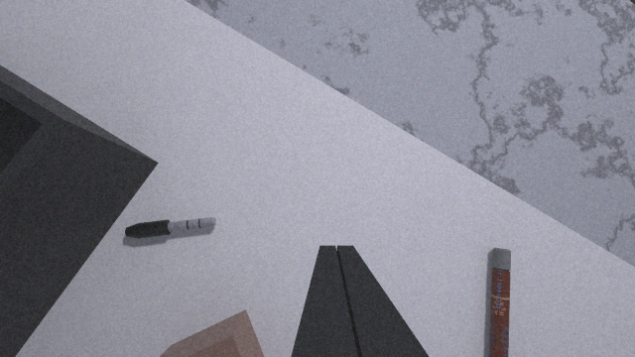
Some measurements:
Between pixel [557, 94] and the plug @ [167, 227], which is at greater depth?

I think pixel [557, 94].

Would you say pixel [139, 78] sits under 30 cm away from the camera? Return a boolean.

True

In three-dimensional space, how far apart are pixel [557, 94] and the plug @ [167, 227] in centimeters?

Roughly 31.3 cm.

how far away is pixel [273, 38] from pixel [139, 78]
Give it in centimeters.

It's about 10.2 cm.

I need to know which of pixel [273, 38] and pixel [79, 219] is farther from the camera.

Pixel [273, 38] is further.

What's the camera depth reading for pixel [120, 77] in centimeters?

I'd say 21.0 cm.

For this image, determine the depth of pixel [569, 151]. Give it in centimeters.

Maybe 23.2 cm.

